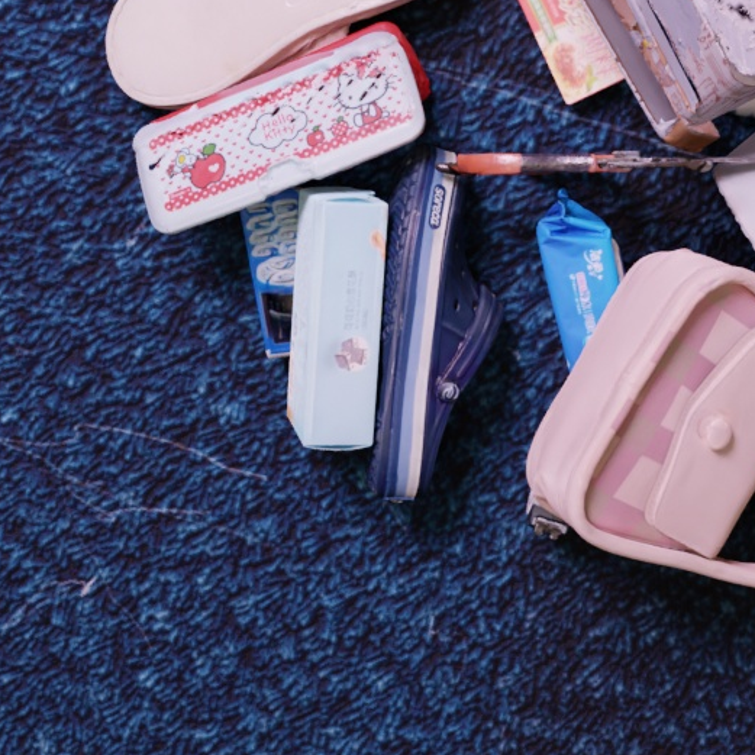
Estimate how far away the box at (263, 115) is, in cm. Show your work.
Edges: (142, 192), (424, 72)
Real size across the line of sight: about 20.9 cm
Apparent size = sqrt((424 - 142)^2 + (192 - 72)^2) = 306 px
Focal length: about 1330 px
Distance from the camera = focal length * real size / apparent size = 1330 * 20.9 / 306 = 90.8 cm
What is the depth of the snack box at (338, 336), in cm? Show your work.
Edges: (345, 190), (328, 450)
Real size across the line of sight: about 18.0 cm
Apparent size = sqrt((345 - 328)^2 + (450 - 190)^2) = 261 px
Distance from the camera = focal length * real size / apparent size = 1330 * 18.0 / 261 = 91.7 cm
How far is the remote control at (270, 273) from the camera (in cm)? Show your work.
Edges: (280, 192), (269, 357)
Real size across the line of sight: about 11.9 cm
Apparent size = sqrt((280 - 269)^2 + (357 - 192)^2) = 165 px
Distance from the camera = focal length * real size / apparent size = 1330 * 11.9 / 165 = 95.9 cm
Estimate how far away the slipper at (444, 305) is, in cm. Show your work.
Edges: (440, 149), (413, 500)
Real size across the line of sight: about 24.6 cm
Apparent size = sqrt((440 - 413)^2 + (500 - 149)^2) = 352 px
Distance from the camera = focal length * real size / apparent size = 1330 * 24.6 / 352 = 92.9 cm
